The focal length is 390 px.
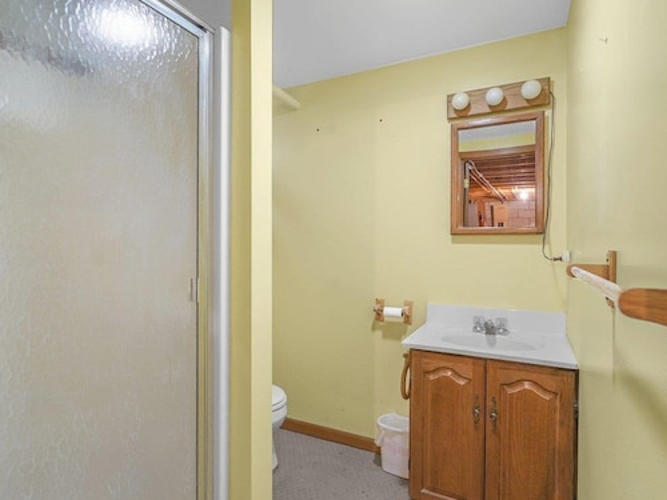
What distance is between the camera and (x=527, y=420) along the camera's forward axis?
5.40ft

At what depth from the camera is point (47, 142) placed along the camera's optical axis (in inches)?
40.6

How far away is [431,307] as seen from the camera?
7.73ft

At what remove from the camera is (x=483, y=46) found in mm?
2300

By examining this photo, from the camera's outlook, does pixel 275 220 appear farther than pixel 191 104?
Yes

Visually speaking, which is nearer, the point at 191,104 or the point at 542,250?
the point at 191,104

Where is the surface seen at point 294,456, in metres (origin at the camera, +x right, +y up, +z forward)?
(-0.25, -1.32, 2.40)

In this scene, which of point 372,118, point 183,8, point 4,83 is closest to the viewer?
point 4,83

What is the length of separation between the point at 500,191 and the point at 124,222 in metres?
1.90

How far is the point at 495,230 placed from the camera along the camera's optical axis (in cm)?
222

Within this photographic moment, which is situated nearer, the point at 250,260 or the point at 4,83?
the point at 4,83

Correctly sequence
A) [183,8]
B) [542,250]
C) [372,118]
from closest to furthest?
[183,8] → [542,250] → [372,118]

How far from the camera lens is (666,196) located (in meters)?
0.65

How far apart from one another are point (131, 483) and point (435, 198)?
204 centimetres

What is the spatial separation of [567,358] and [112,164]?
1.89 metres

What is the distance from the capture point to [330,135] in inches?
107

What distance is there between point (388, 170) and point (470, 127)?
525 millimetres

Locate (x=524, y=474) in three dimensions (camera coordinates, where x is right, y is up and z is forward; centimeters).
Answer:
(82, -96, 163)

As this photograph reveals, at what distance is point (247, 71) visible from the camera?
153 centimetres

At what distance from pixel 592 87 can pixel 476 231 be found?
3.40 ft

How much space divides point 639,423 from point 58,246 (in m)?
1.42

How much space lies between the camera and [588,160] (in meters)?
1.37

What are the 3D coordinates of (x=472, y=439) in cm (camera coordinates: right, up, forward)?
(63, -87, 174)
